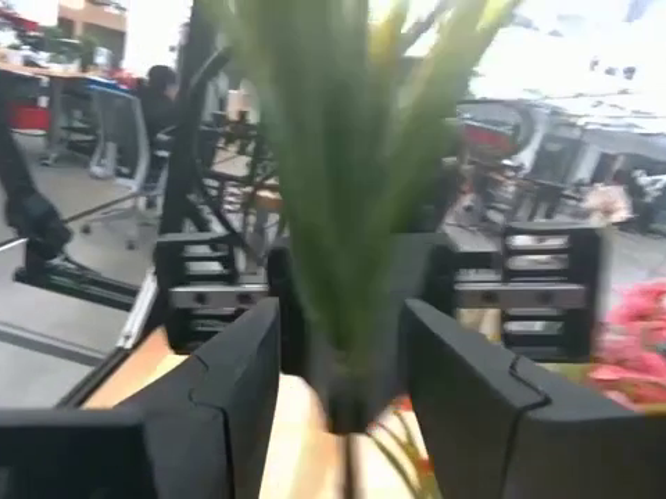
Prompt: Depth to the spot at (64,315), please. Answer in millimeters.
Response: 2095 mm.

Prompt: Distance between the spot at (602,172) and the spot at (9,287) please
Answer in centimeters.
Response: 545.7 cm.

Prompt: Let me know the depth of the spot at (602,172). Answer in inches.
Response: 197.5 in.

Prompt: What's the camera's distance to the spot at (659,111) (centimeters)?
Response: 475.2 cm.

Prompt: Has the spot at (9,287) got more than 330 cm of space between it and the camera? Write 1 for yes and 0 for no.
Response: 0

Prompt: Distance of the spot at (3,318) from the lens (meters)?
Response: 1.940 m.

